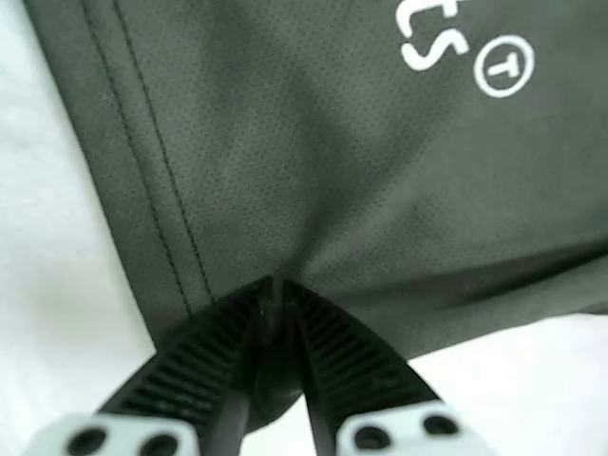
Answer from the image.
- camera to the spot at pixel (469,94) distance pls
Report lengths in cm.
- 10.2 cm
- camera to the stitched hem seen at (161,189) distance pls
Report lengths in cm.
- 10.8 cm
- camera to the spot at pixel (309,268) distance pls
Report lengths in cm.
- 11.5 cm
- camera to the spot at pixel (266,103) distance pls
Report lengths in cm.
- 10.4 cm
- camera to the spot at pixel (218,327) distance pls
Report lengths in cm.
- 10.2 cm
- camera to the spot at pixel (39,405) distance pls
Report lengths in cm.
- 13.1 cm
